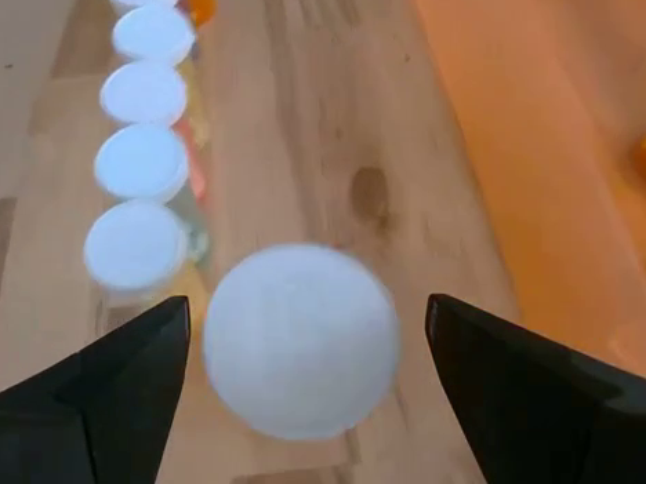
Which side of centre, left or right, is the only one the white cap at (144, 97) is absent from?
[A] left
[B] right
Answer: [B]
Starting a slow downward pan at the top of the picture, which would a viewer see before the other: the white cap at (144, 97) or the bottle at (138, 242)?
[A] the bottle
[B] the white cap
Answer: [B]
